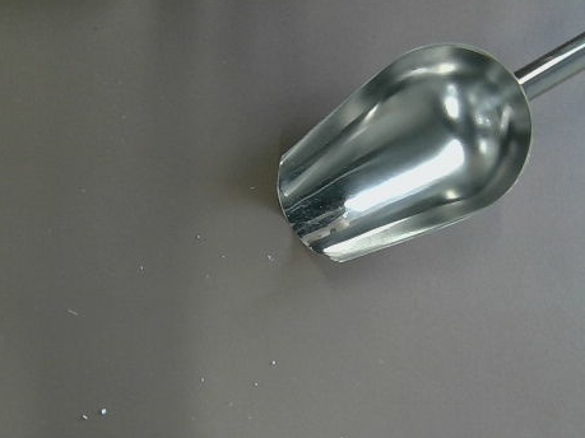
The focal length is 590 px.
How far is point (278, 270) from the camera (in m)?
0.36
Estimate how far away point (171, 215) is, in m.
0.35
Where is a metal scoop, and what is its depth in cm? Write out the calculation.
Location: (426, 145)
Opposite edges: (429, 45), (522, 167)
Size in the image = sqrt((522 - 429)^2 + (167 - 45)^2) = 153 px
True size ≈ 8.6 cm
Distance from the camera = focal length * true size / size in the image = 590 * 8.6 / 153 = 33.2 cm
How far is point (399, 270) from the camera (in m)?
0.36
